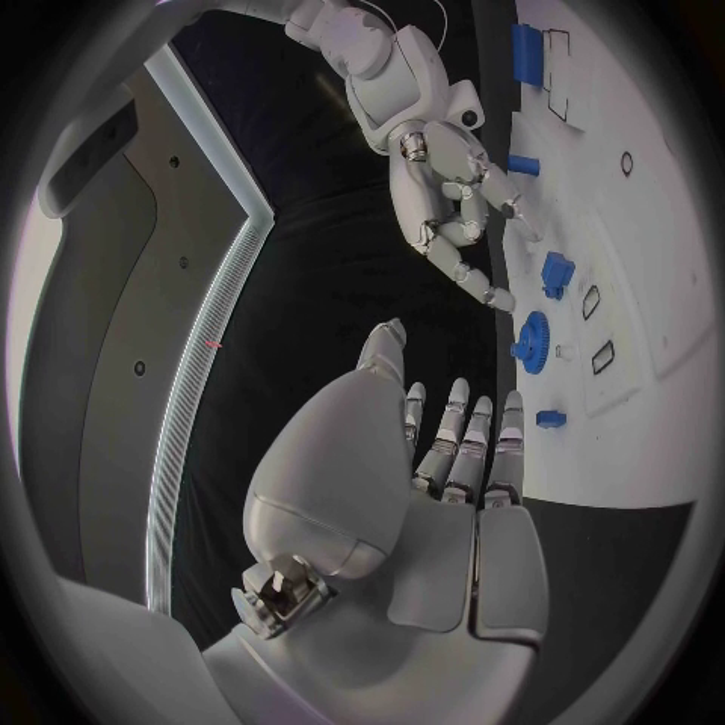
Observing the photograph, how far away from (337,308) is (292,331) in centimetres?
25.2

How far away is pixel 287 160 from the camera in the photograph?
118.8cm

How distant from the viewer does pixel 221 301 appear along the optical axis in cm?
124.6

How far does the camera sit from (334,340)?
32.92 inches

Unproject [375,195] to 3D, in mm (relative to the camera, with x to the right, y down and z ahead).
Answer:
(52, -817, 1090)

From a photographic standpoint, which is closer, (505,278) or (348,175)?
(505,278)

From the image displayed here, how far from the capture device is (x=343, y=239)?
1047 mm

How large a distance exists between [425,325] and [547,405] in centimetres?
56.5

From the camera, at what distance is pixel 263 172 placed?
4.276 ft

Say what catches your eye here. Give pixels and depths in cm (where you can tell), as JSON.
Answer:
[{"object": "board", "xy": [650, 317]}, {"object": "gear", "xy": [532, 340], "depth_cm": 18.0}]

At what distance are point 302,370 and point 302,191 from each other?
121.0 centimetres

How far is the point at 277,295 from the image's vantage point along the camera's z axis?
1116mm

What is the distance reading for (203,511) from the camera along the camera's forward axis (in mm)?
815

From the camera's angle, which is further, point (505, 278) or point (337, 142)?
point (337, 142)

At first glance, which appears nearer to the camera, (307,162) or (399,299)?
(399,299)

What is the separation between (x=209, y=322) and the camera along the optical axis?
46.48 inches

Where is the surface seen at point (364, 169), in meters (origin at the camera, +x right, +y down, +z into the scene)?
(-0.013, -0.988, 1.090)

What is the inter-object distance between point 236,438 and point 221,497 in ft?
0.88
